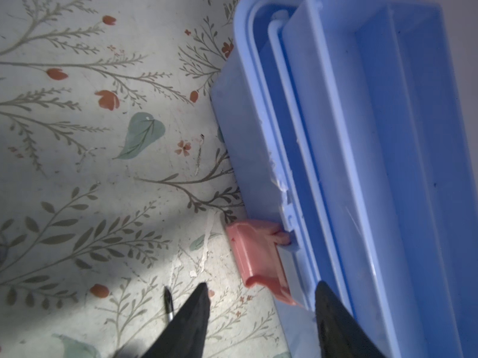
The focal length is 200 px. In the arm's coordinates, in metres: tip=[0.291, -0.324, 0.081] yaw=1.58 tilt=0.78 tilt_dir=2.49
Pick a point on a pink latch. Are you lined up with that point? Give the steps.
Pink latch: pixel (262, 269)
Spot straight below the gripper: (213, 262)
Gap right in the image ≈ 0.019 m
Gap up in the image ≈ 0.001 m
Image right, in the arm's axes = (cos(yaw), sin(yaw)) = (cos(1.58), sin(1.58)) = (-0.009, 1.000)
Image up, in the arm's axes = (-sin(yaw), cos(yaw)) = (-1.000, -0.009)
Move = gap right · image right + gap up · image up = 0.019 · (-0.009, 1.000) + 0.001 · (-1.000, -0.009) = (-0.001, 0.019) m
Goal = tip + move = (0.291, -0.324) + (-0.001, 0.019) = (0.290, -0.305) m
Distance to move = √((-0.001)² + 0.019²) = 0.019 m
Lined up (within 0.02 m)? 0.019 < 0.02, so yes
